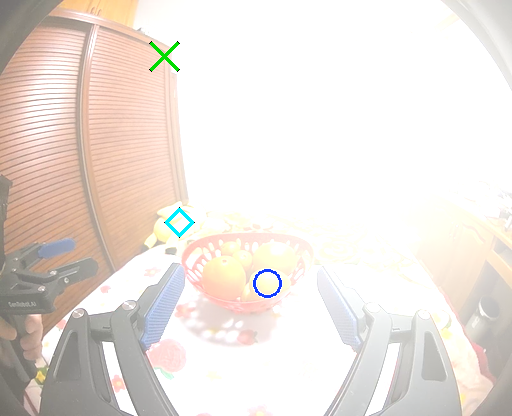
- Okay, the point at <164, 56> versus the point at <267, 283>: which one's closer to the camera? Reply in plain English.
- It's the point at <267, 283>.
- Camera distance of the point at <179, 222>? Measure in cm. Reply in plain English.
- About 109.8 centimeters from the camera.
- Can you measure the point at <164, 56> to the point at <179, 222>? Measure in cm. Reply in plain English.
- I'd say 119.8 centimeters.
